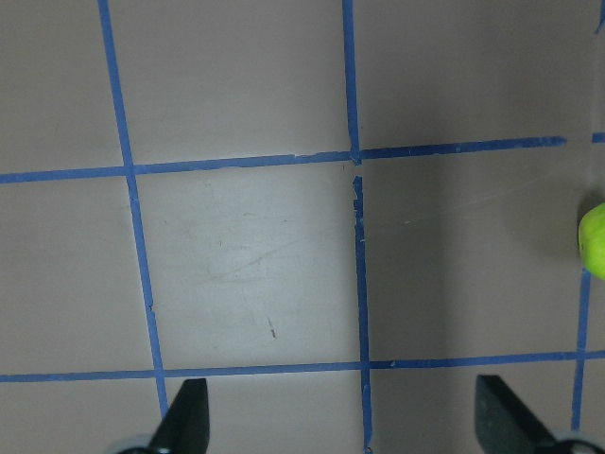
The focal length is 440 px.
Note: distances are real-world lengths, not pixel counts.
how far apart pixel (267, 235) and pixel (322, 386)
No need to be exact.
19 cm

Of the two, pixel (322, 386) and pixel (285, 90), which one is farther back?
Pixel (322, 386)

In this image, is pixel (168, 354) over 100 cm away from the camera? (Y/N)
N

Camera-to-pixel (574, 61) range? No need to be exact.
42 cm

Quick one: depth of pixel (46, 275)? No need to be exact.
49 cm

